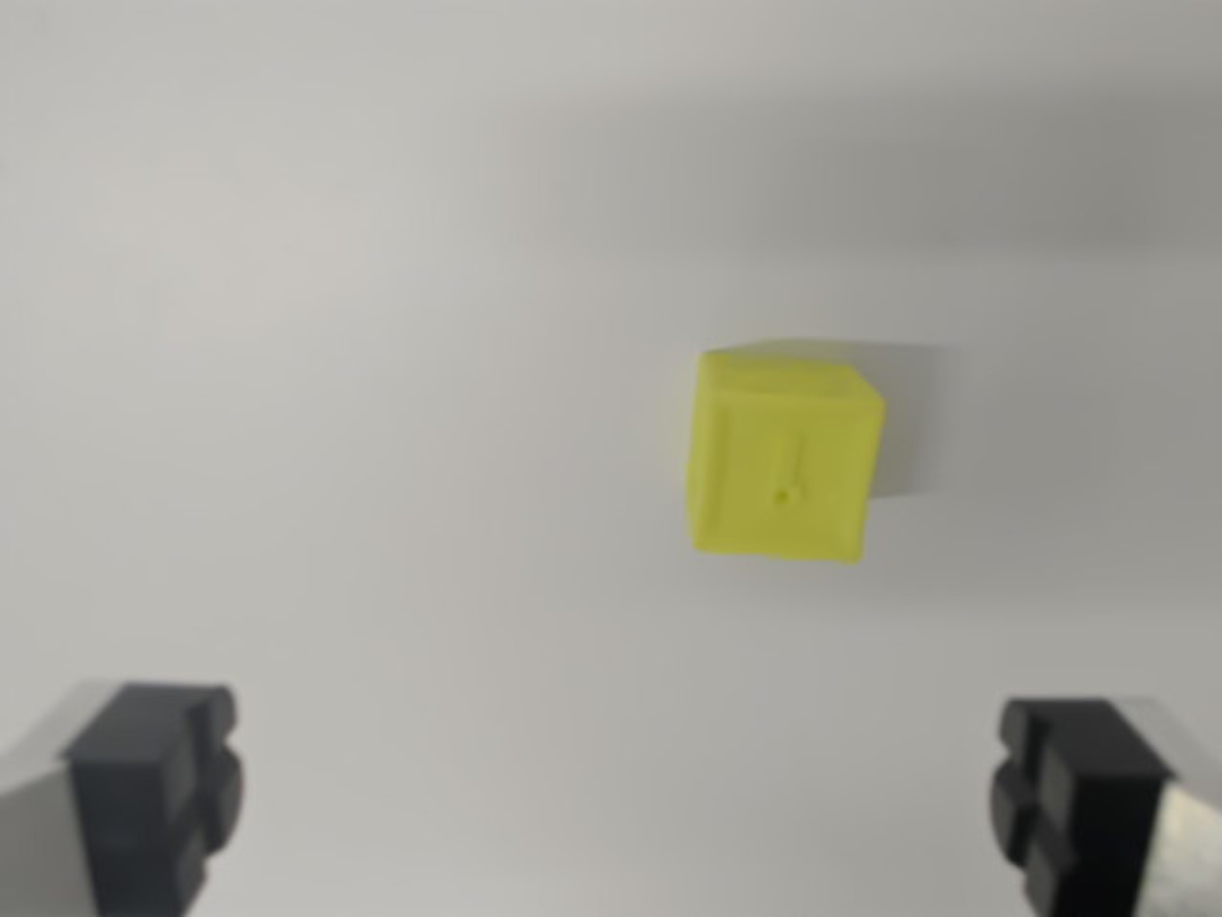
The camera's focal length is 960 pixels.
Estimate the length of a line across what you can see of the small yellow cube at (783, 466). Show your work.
True size: about 6.9 cm
Opposite edges: (774, 554), (795, 360)
Size in pixels = sqrt((795 - 774)^2 + (554 - 360)^2) = 195 px
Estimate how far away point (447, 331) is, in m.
0.342
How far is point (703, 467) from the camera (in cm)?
30.4
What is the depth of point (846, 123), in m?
0.318
